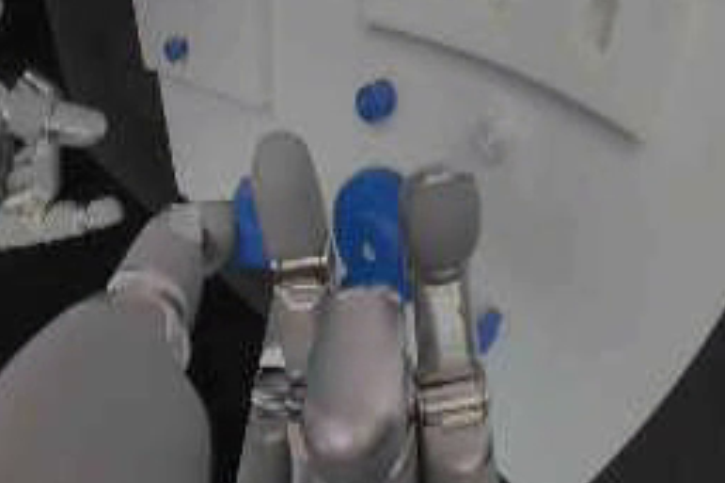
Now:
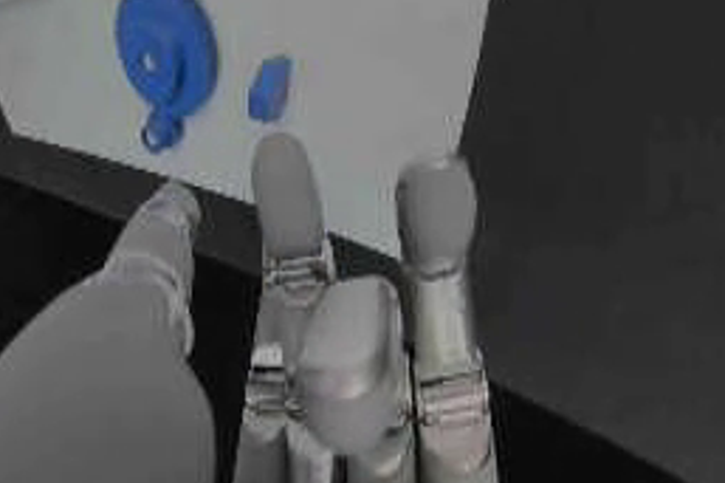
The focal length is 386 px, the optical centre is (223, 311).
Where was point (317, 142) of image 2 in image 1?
[498, 392]
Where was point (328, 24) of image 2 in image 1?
[549, 313]
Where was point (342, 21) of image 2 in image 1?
[562, 319]
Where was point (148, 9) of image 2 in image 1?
[385, 213]
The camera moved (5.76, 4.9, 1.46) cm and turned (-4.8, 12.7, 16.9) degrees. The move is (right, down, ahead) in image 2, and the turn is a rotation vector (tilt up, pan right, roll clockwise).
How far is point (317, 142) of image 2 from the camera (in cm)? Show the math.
Match in image 1: (498, 392)
Lens distortion: too large to triangulate
Depth ≈ 18.2 cm
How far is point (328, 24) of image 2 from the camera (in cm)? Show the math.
Match in image 1: (549, 313)
Lens distortion: too large to triangulate
Depth ≈ 14.1 cm
